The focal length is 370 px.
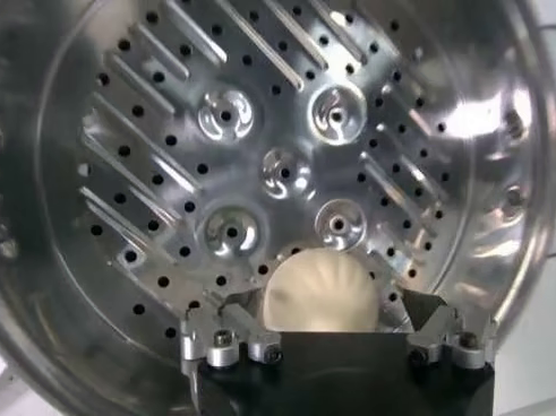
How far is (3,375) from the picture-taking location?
0.36 metres

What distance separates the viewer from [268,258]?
0.28 meters

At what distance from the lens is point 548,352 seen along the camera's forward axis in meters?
0.49

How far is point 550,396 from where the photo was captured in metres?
0.50

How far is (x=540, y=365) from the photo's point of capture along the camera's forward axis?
1.609ft

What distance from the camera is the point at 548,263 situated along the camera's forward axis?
478mm
